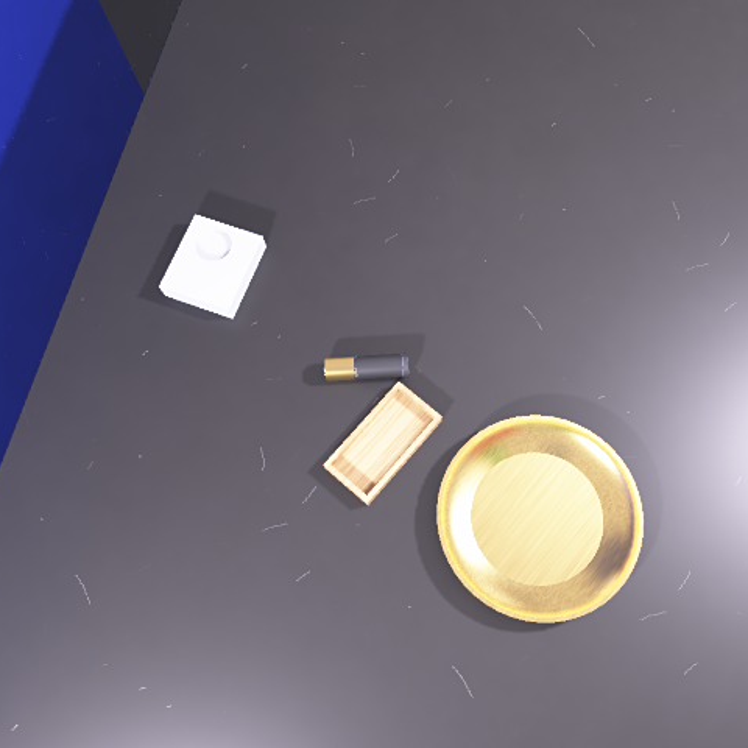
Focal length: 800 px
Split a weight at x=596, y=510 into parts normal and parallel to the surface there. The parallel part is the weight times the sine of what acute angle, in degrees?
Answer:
about 2°
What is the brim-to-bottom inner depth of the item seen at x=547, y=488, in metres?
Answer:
about 0.014 m
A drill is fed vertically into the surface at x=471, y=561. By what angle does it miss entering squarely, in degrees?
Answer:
about 25°
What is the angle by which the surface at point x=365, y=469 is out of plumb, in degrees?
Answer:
about 90°
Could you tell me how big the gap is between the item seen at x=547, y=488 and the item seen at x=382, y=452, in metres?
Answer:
about 0.027 m
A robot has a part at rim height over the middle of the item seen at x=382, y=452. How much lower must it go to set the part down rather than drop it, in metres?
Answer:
about 0.009 m
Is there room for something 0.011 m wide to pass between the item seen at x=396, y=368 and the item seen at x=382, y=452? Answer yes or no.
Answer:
no
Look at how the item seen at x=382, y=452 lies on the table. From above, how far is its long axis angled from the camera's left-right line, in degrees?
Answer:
about 49°
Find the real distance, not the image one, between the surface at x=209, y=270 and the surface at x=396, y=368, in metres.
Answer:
about 0.173 m
